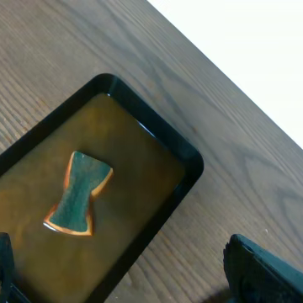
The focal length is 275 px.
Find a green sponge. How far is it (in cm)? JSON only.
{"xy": [79, 193], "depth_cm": 31.5}
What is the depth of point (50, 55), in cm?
39.9
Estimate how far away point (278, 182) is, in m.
0.423
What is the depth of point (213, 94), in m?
0.448
